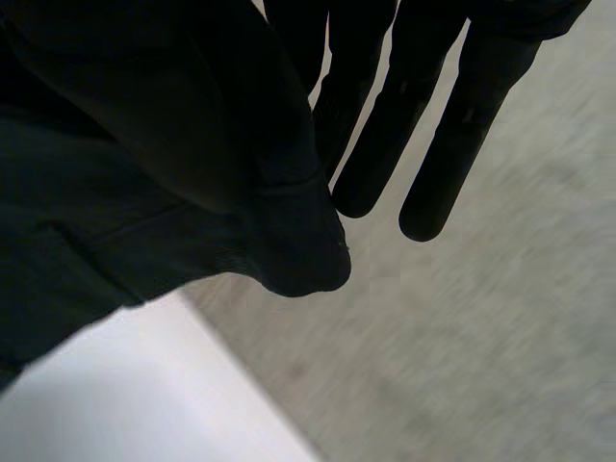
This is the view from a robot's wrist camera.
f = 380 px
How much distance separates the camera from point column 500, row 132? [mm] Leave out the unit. 559
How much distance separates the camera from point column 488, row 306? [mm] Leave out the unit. 540
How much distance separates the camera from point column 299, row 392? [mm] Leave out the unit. 619
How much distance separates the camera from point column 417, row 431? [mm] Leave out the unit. 551
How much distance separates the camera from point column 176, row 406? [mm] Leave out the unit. 471
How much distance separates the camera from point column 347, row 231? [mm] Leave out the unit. 627
